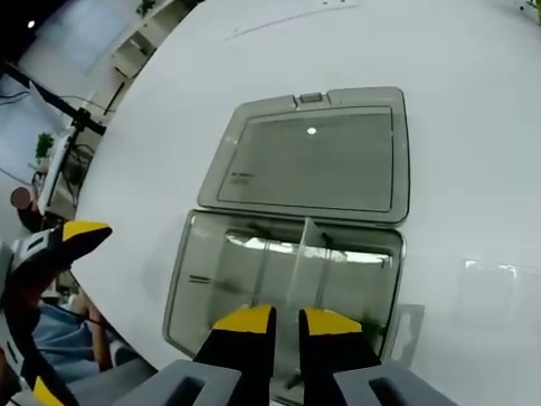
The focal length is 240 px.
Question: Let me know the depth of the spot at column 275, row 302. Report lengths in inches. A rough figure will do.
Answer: Roughly 7in.

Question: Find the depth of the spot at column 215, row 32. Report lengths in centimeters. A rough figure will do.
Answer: Depth: 46cm.

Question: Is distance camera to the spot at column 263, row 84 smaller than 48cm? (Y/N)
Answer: Y

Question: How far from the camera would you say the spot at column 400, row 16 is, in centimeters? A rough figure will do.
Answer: Somewhere near 22cm.

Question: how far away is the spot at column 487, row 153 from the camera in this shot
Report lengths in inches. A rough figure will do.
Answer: About 5in.

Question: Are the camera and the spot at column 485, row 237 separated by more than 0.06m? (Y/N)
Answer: Y

